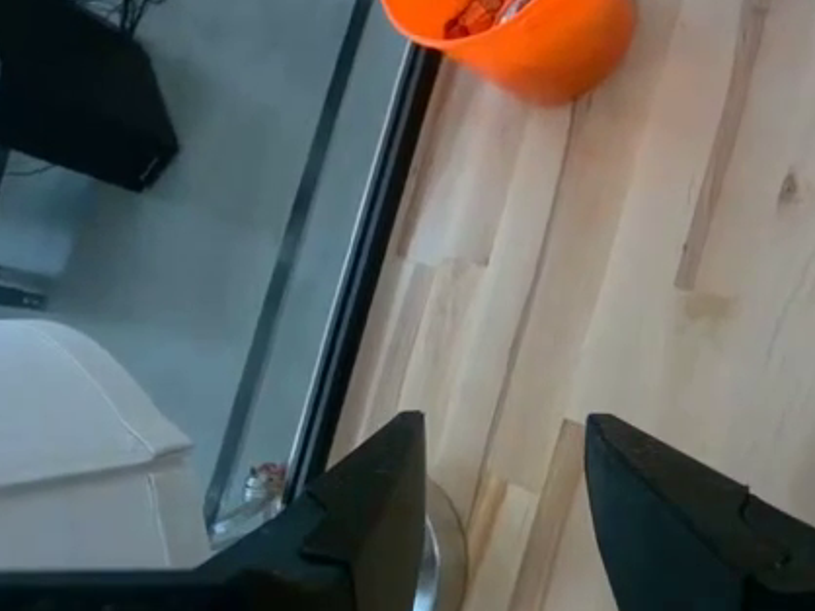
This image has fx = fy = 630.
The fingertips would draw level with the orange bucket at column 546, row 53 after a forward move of 31 centimetres.
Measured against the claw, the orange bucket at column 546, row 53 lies right.
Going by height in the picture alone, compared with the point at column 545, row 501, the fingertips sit higher.
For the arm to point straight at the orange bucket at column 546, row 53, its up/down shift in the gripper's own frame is 8 centimetres up.
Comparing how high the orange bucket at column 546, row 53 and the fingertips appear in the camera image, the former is higher.
